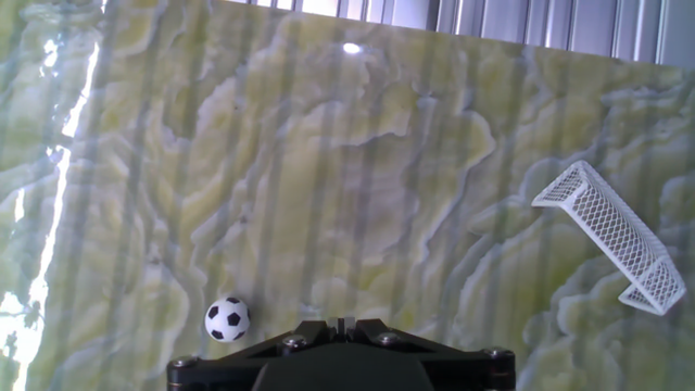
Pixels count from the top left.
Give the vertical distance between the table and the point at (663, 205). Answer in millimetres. 0 mm.
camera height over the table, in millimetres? 423 mm.
